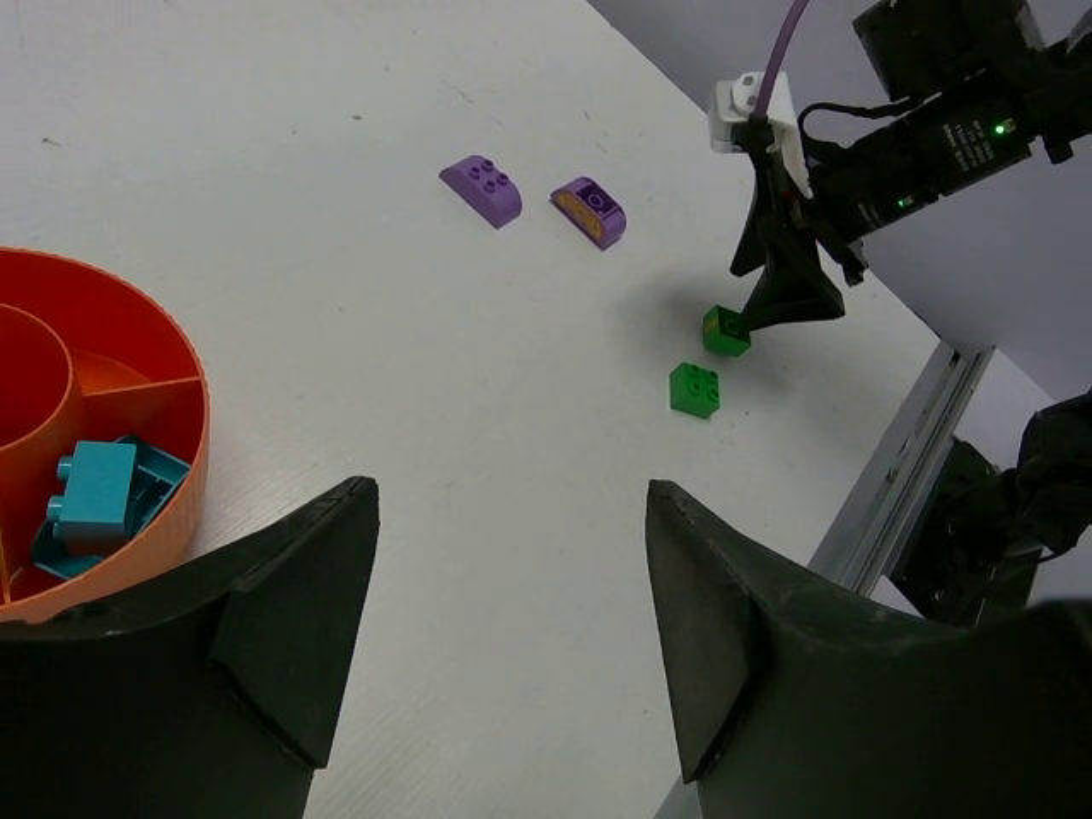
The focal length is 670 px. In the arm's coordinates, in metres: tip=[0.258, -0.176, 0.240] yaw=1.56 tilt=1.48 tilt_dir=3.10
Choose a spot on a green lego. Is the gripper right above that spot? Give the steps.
Green lego: at (695, 388)
Spot straight below the gripper: (345, 687)
Error right in the image ≈ 0.215 m
Error up in the image ≈ 0.223 m
Image right, in the arm's axes = (cos(yaw), sin(yaw)) = (cos(1.56), sin(1.56)) = (0.011, 1.000)
Image up, in the arm's axes = (-sin(yaw), cos(yaw)) = (-1.000, 0.011)
Move = error right * image right + error up * image up = 0.215 * (0.011, 1.000) + 0.223 * (-1.000, 0.011) = (-0.221, 0.217) m
New position = tip + move = (0.258, -0.176) + (-0.221, 0.217) = (0.037, 0.041) m
Distance to move = sqrt((-0.221)^2 + 0.217^2) = 0.310 m
Lined up (within 0.02 m)? 0.310 >= 0.02, so no
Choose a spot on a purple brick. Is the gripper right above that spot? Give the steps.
Purple brick: at (487, 188)
Spot straight below the gripper: (345, 687)
Error right in the image ≈ 0.042 m
Error up in the image ≈ 0.356 m
Image right, in the arm's axes = (cos(yaw), sin(yaw)) = (cos(1.56), sin(1.56)) = (0.011, 1.000)
Image up, in the arm's axes = (-sin(yaw), cos(yaw)) = (-1.000, 0.011)
Move = error right * image right + error up * image up = 0.042 * (0.011, 1.000) + 0.356 * (-1.000, 0.011) = (-0.356, 0.046) m
New position = tip + move = (0.258, -0.176) + (-0.356, 0.046) = (-0.098, -0.130) m
Distance to move = sqrt((-0.356)^2 + 0.046^2) = 0.359 m
Lined up (within 0.02 m)? 0.359 >= 0.02, so no
